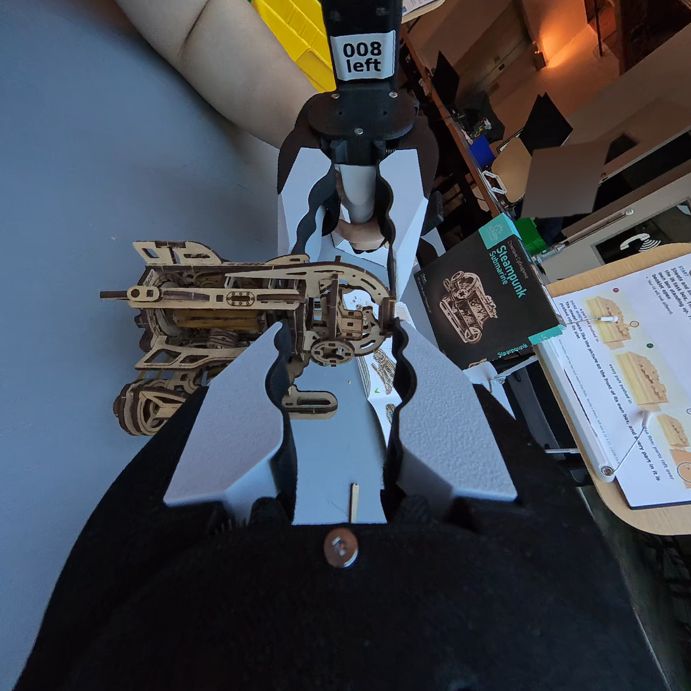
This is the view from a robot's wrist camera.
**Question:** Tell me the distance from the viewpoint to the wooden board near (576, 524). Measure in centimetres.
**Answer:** About 5.7 cm.

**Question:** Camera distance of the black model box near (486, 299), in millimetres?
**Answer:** Looks like 443 mm.

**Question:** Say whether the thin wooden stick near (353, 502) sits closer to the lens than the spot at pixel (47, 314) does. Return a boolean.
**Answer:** false

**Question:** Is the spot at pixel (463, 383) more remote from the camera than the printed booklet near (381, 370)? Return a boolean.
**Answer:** false

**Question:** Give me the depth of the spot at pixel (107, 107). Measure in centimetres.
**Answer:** Around 25.0 cm.

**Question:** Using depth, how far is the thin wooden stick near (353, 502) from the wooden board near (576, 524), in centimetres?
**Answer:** Somewhere around 22.8 cm.

